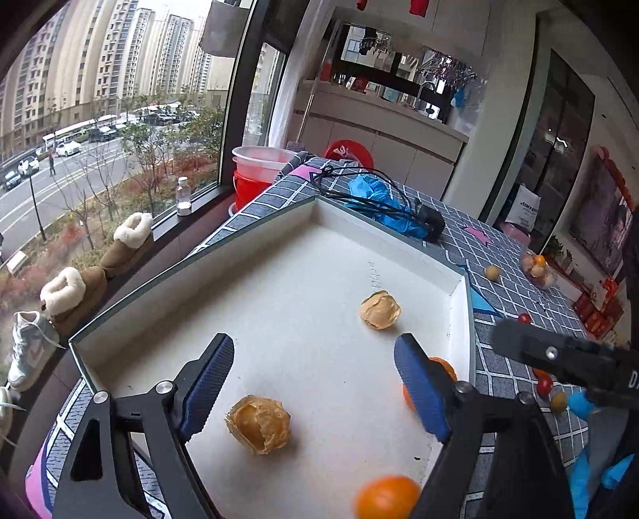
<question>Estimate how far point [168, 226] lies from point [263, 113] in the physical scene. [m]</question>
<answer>1.175</answer>
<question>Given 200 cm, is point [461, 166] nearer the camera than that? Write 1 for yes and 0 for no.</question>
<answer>1</answer>
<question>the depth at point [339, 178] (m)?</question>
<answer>0.491</answer>
